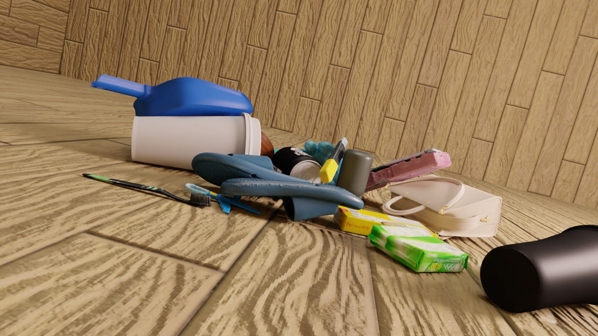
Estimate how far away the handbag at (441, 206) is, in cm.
82.5
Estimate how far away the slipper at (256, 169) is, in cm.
71.5
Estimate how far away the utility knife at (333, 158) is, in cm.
85.5
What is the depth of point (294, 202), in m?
0.613
